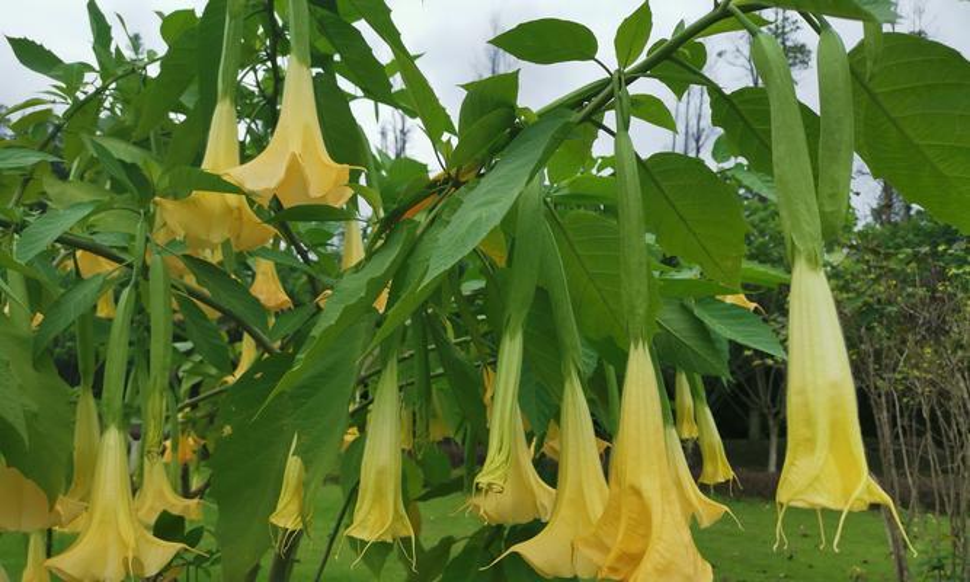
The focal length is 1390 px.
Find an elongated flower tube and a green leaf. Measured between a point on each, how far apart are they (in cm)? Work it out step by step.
Elongated flower tube: at (822, 411), depth ≈ 72.9 cm
Green leaf: at (495, 192), depth ≈ 83.9 cm
Difference across the image ≈ 20.9 cm
Depth difference = 83.9 - 72.9 = 11.0 cm
Straight-line distance = √(difference across the image² + depth difference²) = √(20.9² + 11.0²) = 23.6 cm
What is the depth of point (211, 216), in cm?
103.4
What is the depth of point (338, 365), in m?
0.981
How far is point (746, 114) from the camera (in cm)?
105.1
